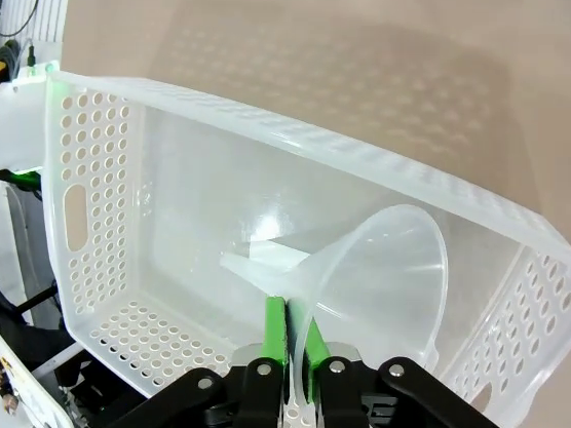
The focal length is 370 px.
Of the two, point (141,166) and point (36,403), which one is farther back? point (36,403)
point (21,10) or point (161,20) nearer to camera point (161,20)
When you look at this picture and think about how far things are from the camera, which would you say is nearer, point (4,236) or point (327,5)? point (327,5)
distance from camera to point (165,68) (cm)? 22.9
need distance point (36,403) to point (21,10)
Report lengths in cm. 144.2
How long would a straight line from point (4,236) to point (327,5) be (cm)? 293.3
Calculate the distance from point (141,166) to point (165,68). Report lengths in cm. 7.9
